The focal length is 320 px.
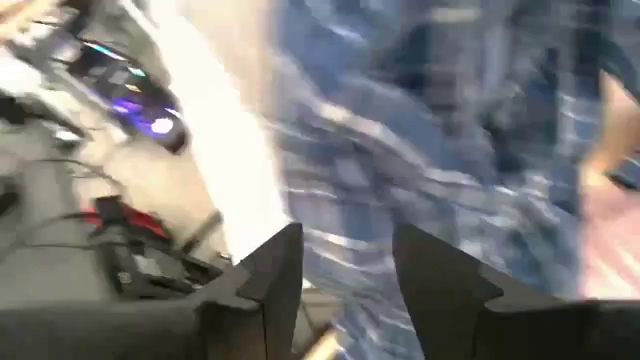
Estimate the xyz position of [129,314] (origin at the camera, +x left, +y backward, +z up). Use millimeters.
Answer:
(21, -34, -14)

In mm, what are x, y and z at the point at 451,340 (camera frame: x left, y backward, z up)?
(-28, -70, -34)

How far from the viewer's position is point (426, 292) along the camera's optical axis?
81 millimetres

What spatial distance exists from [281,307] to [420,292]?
0.04 metres

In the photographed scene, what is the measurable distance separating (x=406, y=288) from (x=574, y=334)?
0.179ft

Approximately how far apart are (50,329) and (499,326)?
0.06 meters

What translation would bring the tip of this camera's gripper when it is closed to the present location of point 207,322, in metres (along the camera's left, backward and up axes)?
(0.023, 0.075, 0.004)

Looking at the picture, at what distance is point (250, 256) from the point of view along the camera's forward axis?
0.08 metres

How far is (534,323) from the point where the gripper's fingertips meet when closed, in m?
0.07

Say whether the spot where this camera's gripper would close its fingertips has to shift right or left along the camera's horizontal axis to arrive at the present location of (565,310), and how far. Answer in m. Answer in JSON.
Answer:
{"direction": "right", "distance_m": 0.022}

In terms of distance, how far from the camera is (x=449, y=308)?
0.07m

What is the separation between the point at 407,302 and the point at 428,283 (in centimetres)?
1.6

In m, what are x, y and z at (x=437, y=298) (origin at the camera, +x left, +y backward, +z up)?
(-0.027, -0.075, -0.027)

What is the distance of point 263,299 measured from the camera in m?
0.06

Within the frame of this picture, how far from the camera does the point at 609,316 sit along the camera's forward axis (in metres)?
0.04

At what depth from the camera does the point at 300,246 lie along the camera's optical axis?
90 millimetres

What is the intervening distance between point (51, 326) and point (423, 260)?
0.07 metres

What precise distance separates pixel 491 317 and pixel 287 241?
5.0cm

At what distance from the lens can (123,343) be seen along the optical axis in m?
0.04

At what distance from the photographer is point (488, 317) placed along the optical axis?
2.24 inches

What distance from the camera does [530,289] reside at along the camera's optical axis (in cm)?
6.3
